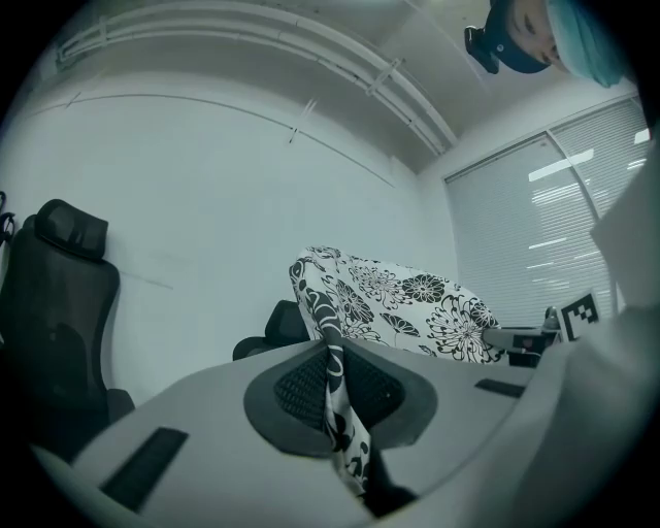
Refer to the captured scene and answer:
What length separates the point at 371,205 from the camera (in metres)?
0.78

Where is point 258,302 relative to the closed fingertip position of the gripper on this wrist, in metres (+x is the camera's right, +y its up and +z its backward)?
(-0.248, -0.078, -0.364)

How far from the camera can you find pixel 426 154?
43.03 inches

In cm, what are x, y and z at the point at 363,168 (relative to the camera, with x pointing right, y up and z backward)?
(17.8, 52.8, -79.0)

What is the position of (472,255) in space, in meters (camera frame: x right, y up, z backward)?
(0.937, 0.049, -0.831)

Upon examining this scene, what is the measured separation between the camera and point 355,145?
2.611ft

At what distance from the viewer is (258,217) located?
505 mm

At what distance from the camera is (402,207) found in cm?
90.9

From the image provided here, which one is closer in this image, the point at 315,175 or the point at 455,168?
the point at 315,175

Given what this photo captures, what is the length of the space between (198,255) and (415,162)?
1.59 metres

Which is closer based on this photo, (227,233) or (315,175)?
(227,233)

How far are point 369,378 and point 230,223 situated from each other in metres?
0.56

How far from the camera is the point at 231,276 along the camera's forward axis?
0.44 m

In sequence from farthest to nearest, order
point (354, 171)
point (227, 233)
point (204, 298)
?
1. point (354, 171)
2. point (227, 233)
3. point (204, 298)

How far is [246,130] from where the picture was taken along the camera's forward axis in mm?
466

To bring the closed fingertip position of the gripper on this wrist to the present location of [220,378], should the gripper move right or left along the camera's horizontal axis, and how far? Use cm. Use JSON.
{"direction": "left", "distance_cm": 6.0}

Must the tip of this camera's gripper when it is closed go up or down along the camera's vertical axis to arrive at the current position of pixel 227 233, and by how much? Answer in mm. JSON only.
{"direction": "up", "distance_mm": 148}

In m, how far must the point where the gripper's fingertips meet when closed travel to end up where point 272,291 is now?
0.45

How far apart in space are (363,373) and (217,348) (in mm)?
533

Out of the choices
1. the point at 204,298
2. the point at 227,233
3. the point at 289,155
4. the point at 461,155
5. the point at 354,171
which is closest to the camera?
the point at 204,298

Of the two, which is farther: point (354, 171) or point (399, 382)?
point (354, 171)

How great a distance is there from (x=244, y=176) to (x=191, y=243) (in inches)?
11.62

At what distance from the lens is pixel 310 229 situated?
1.966 ft

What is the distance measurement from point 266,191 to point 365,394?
0.62m

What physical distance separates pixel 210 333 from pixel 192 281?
17.2 cm

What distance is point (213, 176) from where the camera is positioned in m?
0.42

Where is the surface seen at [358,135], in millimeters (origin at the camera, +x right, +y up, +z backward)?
(170, 814, -830)
